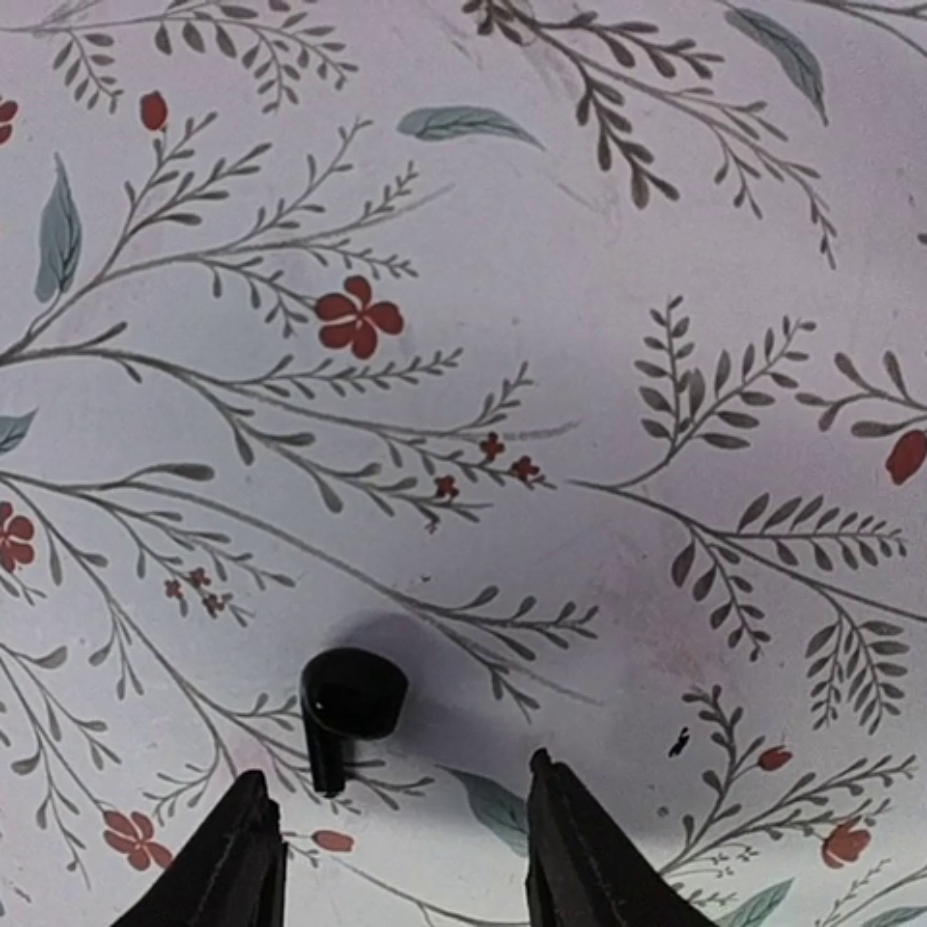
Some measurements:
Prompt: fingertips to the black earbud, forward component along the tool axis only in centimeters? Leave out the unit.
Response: 1.7

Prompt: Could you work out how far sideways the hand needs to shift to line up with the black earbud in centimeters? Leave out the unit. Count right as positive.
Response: -0.8

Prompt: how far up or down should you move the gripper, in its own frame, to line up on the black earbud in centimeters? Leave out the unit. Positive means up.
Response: 0.7

